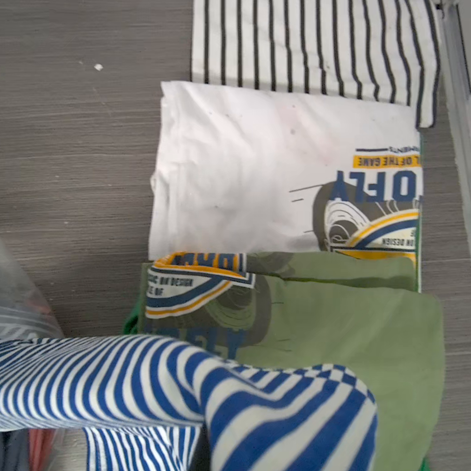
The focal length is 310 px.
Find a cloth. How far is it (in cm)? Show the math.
Pixel: (312, 36)
Opposite edges: (192, 52), (438, 52)
Size in the image = 438 − 192 = 246 px
Physical size ≈ 26.6 cm
Distance = focal length × physical size ÷ size in the image = 310 × 26.6 ÷ 246 = 33.5 cm
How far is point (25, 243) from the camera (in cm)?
30.1
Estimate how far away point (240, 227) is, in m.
0.275
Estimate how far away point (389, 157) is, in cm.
28.0
